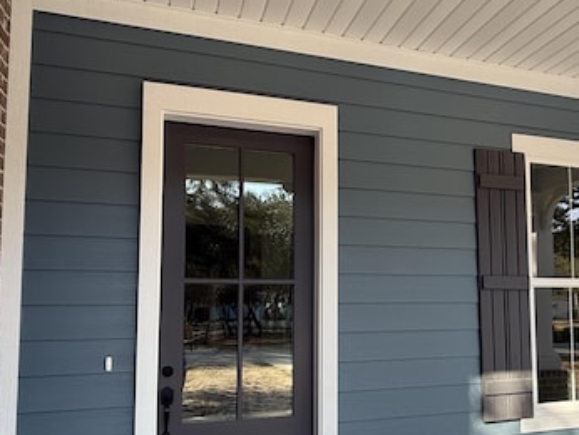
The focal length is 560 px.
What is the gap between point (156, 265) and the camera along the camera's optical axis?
2883 millimetres

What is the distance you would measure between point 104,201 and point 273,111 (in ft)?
3.31

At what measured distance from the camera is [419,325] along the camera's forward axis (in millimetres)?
3234

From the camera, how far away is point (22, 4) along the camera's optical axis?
2946mm

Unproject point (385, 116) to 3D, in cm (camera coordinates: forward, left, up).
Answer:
(339, -59, 60)

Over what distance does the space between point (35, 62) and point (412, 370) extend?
256 cm

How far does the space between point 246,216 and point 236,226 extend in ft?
0.27

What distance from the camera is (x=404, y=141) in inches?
134

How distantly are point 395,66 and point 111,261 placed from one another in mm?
2005

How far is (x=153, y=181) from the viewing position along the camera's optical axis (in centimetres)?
294

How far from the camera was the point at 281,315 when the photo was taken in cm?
313

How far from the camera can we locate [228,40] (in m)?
3.19

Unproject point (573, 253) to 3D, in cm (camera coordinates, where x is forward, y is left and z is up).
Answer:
(368, -198, -25)

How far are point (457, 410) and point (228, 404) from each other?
1.38 metres

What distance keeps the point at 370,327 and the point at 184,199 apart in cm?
125

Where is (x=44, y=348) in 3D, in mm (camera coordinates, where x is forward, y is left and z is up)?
(2736, 1148, -632)

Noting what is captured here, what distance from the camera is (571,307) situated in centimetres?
362

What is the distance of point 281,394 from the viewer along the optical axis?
3.05 meters
